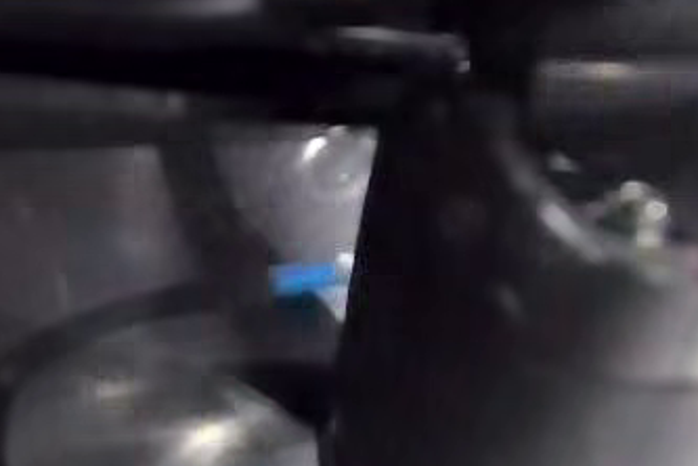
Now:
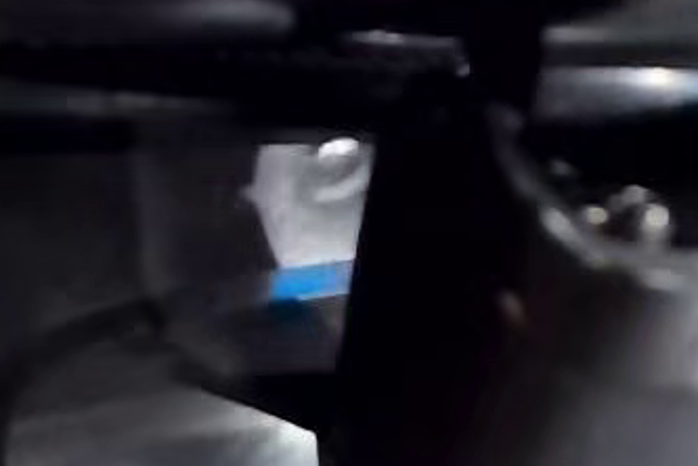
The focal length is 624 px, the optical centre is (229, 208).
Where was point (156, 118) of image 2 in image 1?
on the gripper
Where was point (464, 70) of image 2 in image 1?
on the gripper
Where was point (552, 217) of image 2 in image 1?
on the gripper
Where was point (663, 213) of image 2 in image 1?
on the gripper
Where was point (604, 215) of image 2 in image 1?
on the gripper
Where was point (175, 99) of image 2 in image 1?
on the gripper
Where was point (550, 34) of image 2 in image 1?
on the gripper
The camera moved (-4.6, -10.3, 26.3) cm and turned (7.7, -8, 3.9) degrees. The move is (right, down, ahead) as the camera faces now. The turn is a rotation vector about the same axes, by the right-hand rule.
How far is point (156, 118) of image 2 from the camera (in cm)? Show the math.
Match in image 1: it moves with the camera, so can't triangulate
Depth: about 7.2 cm
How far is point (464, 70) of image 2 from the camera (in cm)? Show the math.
Match in image 1: it moves with the camera, so can't triangulate
Depth: about 5.9 cm
